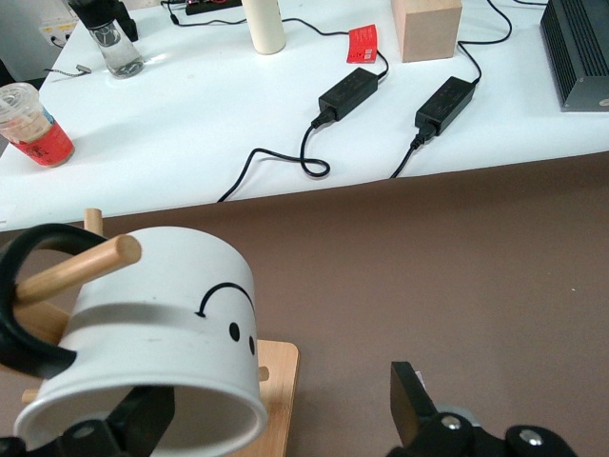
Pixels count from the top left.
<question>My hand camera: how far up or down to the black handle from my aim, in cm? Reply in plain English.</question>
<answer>2.3 centimeters up relative to the gripper axis.</answer>
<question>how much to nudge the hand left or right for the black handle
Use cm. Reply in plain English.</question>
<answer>Maybe 8.8 centimeters left.</answer>
